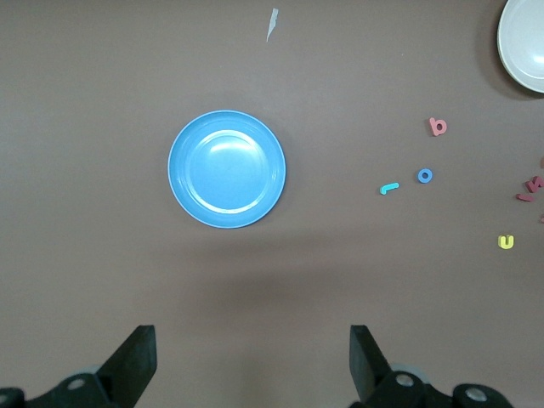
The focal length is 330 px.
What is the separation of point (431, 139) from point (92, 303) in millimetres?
680

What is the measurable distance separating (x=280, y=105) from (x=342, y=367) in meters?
0.50

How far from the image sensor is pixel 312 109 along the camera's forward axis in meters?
0.56

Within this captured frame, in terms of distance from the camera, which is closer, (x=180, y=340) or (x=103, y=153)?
(x=103, y=153)

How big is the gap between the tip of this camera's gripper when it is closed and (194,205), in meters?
0.43

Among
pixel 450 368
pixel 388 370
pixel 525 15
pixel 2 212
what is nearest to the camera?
pixel 388 370

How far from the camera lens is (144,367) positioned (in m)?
0.14

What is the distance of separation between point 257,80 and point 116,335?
0.53 m

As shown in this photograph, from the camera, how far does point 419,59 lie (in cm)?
55.3

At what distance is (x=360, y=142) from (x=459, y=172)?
0.18 meters

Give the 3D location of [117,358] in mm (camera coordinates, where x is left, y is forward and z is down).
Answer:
(57, 119, 55)

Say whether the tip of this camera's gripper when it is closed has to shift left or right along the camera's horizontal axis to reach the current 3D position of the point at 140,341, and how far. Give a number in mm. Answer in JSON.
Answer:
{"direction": "left", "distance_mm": 44}

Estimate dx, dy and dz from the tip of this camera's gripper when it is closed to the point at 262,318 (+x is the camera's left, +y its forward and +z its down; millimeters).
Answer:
(13, 446, 143)

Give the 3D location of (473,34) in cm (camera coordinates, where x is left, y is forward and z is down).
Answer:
(-33.5, 54.8, -29.1)

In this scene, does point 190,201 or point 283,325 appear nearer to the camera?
point 190,201

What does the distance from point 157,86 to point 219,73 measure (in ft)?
0.35

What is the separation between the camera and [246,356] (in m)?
0.62

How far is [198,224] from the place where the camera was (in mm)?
588

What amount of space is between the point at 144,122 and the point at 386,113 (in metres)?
0.41

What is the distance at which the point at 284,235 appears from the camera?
591mm

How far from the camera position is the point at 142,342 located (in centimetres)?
13.5

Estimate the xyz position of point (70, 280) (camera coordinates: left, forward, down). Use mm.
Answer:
(374, 600, 133)

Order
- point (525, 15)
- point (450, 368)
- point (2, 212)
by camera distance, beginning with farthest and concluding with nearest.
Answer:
point (450, 368)
point (2, 212)
point (525, 15)

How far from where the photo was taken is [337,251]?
59.6cm

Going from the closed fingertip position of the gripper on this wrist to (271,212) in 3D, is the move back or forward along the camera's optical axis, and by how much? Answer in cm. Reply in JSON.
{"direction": "forward", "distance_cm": 42.2}

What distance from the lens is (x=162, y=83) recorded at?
555 millimetres

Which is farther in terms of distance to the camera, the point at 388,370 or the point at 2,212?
the point at 2,212
